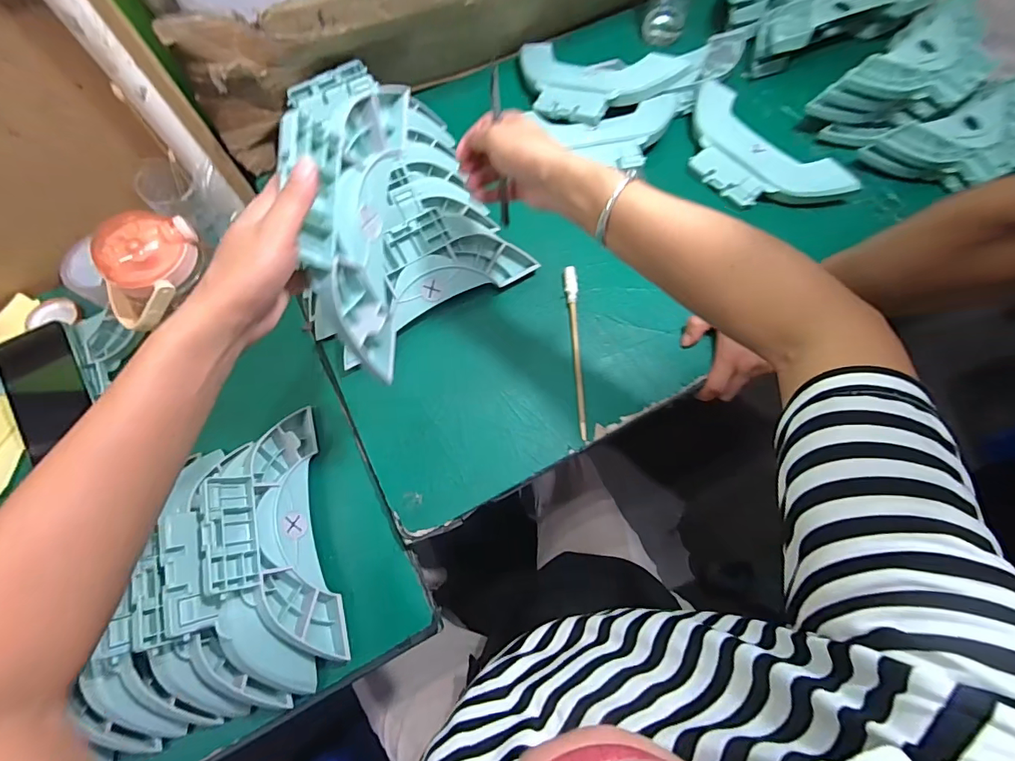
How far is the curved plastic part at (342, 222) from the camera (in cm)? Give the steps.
Opposite edges: (359, 61), (342, 341)
Physical size ≈ 22.4 cm
Size in the image = sqrt((359 - 342)^2 + (341 - 61)^2) = 281 px
Focal length ≈ 460 px
Distance = focal length * physical size / size in the image = 460 * 22.4 / 281 = 36.7 cm
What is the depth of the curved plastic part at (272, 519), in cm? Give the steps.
Opposite edges: (301, 408), (341, 662)
Physical size ≈ 24.9 cm
Size in the image = sqrt((341 - 301)^2 + (662 - 408)^2) = 257 px
Distance = focal length * physical size / size in the image = 460 * 24.9 / 257 = 44.6 cm
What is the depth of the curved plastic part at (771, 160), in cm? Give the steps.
Opposite edges: (701, 83), (856, 191)
Physical size ≈ 25.1 cm
Size in the image = sqrt((856 - 701)^2 + (191 - 83)^2) = 189 px
Distance = focal length * physical size / size in the image = 460 * 25.1 / 189 = 61.1 cm
